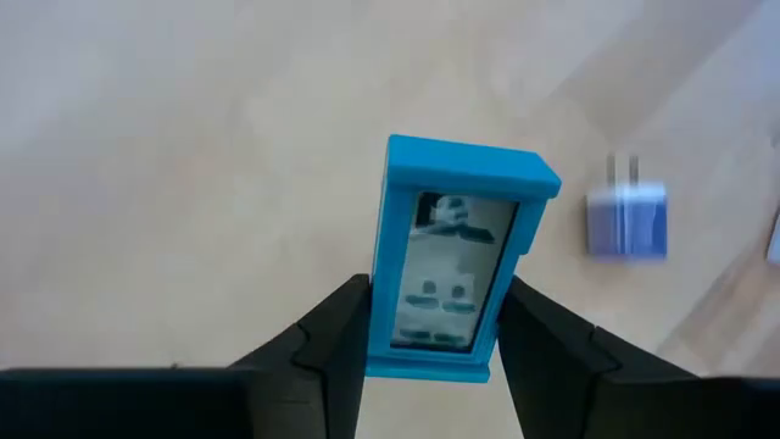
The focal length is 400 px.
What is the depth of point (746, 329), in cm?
22.2
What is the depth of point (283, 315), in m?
0.180
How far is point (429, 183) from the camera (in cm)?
8.0
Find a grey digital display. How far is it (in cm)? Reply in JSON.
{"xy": [461, 224], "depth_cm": 8.7}
